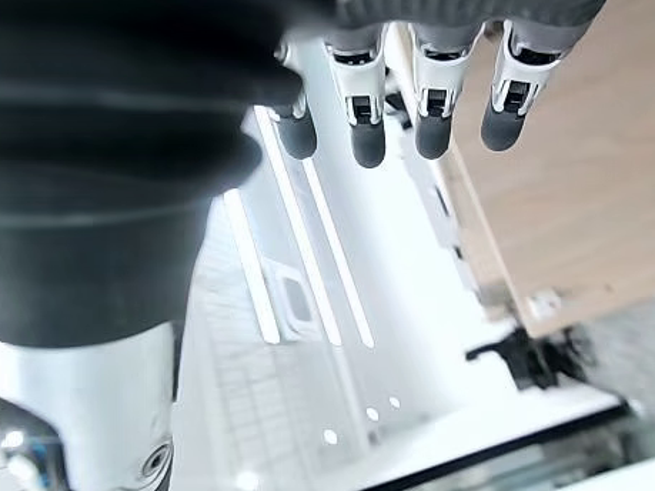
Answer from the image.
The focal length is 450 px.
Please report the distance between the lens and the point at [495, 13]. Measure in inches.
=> About 3.3 inches.
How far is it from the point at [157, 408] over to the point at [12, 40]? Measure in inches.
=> About 2.7 inches.
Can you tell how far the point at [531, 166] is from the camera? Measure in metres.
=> About 0.587 metres.
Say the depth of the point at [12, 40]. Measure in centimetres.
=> About 4.5 centimetres.
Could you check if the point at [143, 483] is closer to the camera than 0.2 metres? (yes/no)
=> Yes.
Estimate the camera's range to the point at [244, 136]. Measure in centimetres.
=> About 6.7 centimetres.
